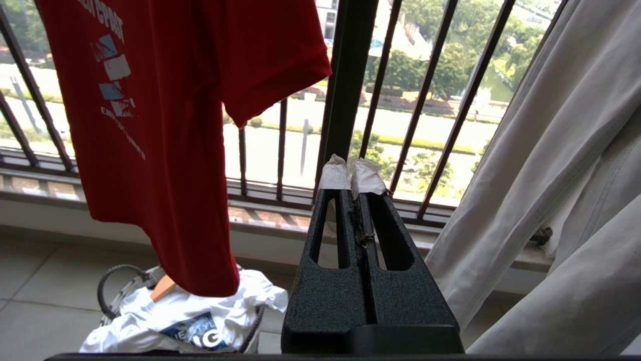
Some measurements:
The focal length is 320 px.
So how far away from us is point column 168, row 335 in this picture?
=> About 706 millimetres
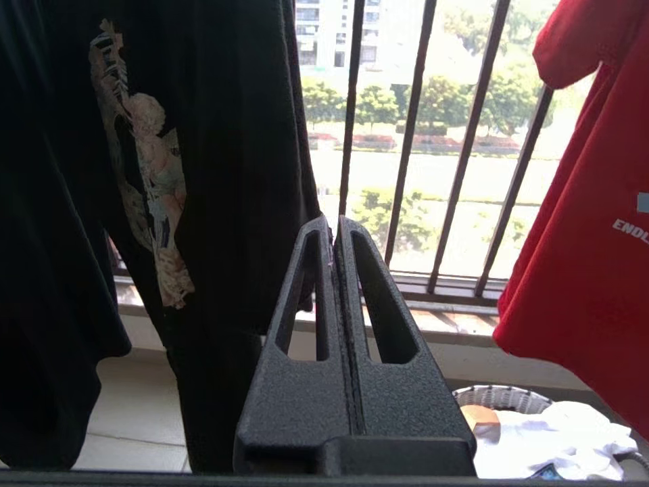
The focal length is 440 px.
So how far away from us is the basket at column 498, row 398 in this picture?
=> About 988 millimetres
